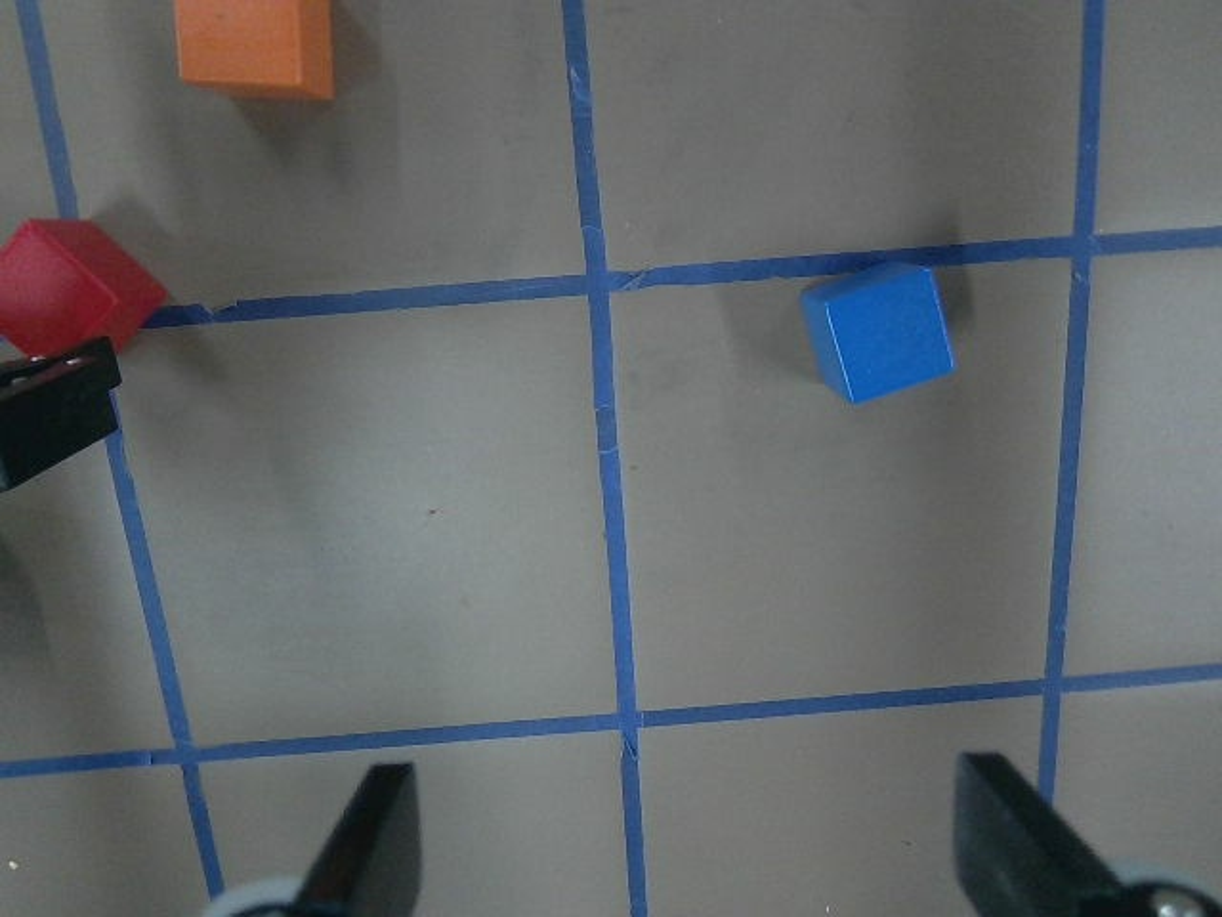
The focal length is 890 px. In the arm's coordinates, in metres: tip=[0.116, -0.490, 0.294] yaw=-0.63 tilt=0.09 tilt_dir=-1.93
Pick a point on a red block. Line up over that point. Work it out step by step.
Red block: at (73, 287)
Spot straight below the gripper: (625, 458)
Offset right in the picture ≈ -0.235 m
Offset up in the picture ≈ 0.093 m
Picture right, in the arm's axes = (cos(yaw), sin(yaw)) = (cos(-0.63), sin(-0.63)) = (0.808, -0.589)
Picture up, in the arm's axes = (-sin(yaw), cos(yaw)) = (0.589, 0.808)
Move = offset right × picture right + offset up × picture up = -0.235 × (0.808, -0.589) + 0.093 × (0.589, 0.808) = (-0.135, 0.214) m
Goal = tip + move = (0.116, -0.490) + (-0.135, 0.214) = (-0.019, -0.276) m
Length of the move = √((-0.135)² + 0.214²) = 0.253 m
Lined up already (within 0.02 m)? 0.253 ≥ 0.02, so no
